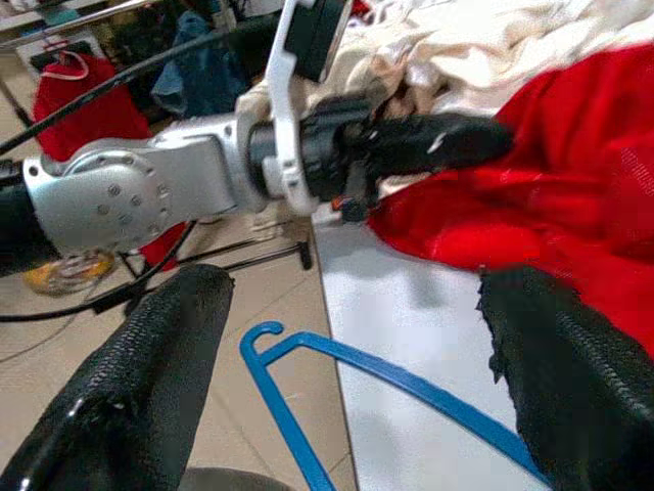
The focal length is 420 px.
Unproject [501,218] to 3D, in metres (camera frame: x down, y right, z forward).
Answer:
(-0.013, 0.093, 0.213)

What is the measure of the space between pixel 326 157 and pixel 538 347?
0.489 ft

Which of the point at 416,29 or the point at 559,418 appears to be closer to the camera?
the point at 559,418

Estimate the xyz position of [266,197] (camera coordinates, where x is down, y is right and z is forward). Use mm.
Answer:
(-27, -35, 245)

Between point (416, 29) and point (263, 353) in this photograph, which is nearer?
point (263, 353)

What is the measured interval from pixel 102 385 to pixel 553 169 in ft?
0.655

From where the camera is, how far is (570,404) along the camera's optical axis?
0.066m

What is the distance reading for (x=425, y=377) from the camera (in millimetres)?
176

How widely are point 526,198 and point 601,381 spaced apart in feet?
0.526

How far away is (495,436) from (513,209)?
4.51 inches

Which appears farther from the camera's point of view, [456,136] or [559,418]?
[456,136]

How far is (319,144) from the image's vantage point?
0.673 feet

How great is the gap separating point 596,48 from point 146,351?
36.9 centimetres

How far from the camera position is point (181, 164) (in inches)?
8.71

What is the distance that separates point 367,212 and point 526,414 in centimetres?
12.7

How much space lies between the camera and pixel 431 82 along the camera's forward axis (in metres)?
0.355

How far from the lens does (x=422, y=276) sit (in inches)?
8.88

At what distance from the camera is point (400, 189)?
0.260m

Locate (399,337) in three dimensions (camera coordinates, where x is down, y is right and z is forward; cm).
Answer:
(4.6, 3.6, 19.8)

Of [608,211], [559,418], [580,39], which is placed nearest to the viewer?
[559,418]

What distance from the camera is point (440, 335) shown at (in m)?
0.192

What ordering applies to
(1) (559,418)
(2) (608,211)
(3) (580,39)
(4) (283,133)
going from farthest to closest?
(3) (580,39) > (4) (283,133) > (2) (608,211) > (1) (559,418)

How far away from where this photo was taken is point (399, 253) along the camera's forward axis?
246mm
